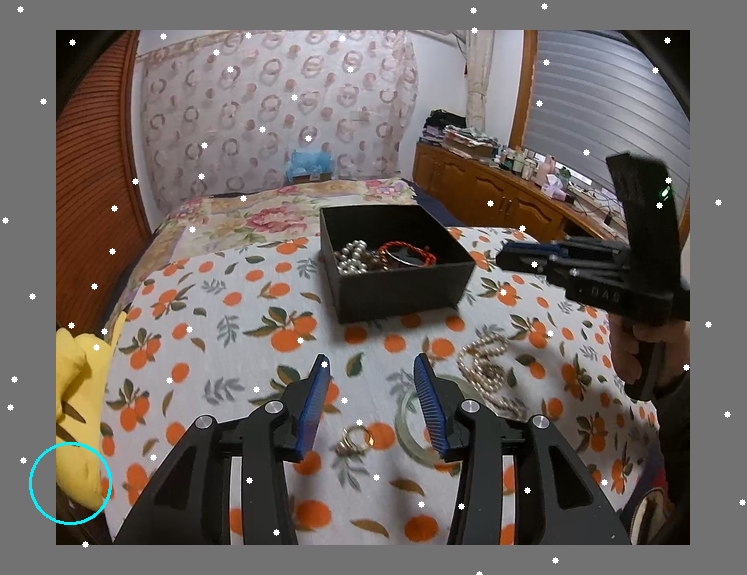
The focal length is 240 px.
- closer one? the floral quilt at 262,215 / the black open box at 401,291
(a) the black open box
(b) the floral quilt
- a
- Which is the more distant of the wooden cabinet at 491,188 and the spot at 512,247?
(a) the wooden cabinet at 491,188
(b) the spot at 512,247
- a
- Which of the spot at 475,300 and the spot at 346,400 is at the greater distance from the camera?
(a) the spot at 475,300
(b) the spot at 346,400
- a
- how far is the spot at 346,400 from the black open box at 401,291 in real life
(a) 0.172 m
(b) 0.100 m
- b
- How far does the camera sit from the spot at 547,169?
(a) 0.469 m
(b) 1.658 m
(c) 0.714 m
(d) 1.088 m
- d
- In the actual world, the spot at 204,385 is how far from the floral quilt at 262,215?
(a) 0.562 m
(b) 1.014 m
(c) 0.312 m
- b
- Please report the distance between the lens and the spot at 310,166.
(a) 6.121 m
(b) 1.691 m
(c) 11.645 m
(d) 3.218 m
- b
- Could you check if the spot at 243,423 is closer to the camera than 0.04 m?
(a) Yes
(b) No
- b
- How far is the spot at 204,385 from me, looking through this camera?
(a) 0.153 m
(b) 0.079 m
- a
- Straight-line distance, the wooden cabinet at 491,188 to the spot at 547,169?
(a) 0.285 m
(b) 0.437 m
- b
